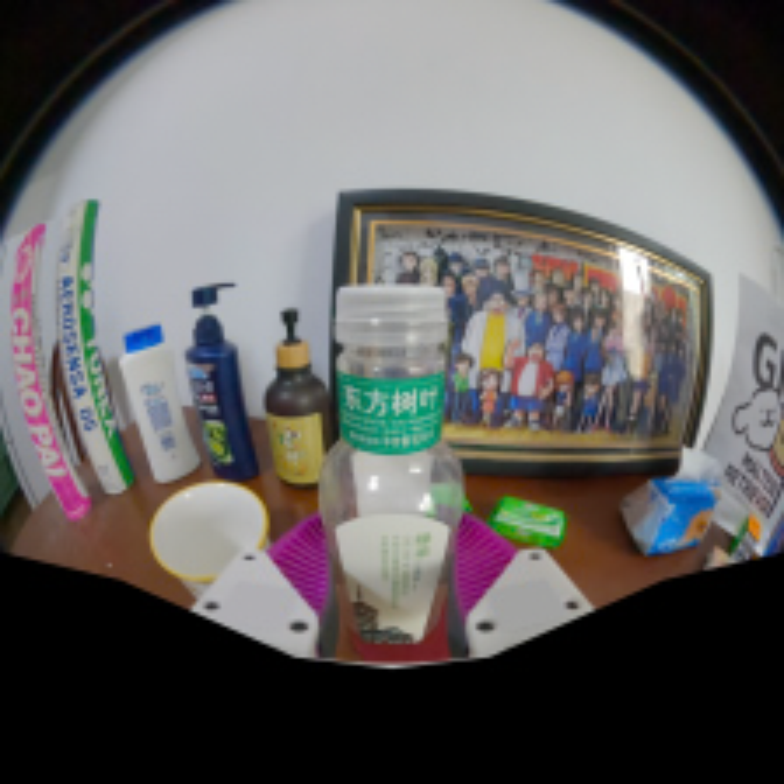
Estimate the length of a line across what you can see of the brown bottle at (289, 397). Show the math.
Physical span ≈ 6.3 cm
Endpoints: (267, 397), (327, 397)
Span in pixels = 327 - 267 = 60 px
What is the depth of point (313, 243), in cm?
38.5
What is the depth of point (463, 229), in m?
0.32
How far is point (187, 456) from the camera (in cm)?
33.0
